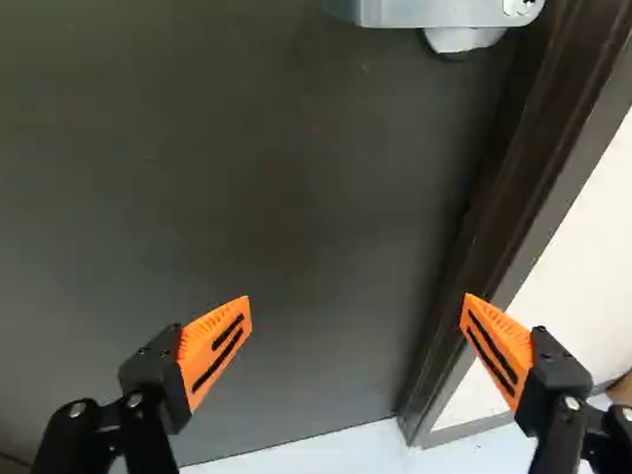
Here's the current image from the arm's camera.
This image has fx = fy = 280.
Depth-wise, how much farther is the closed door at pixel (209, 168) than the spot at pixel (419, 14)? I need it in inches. About 4.3 inches
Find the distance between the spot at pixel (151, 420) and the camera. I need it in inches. About 4.1 inches
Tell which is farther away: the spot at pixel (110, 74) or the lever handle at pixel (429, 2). The spot at pixel (110, 74)
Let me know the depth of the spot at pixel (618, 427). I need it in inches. About 3.3 inches
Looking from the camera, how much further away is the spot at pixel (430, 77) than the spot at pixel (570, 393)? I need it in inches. About 5.8 inches
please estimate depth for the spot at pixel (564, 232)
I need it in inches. About 12.2 inches
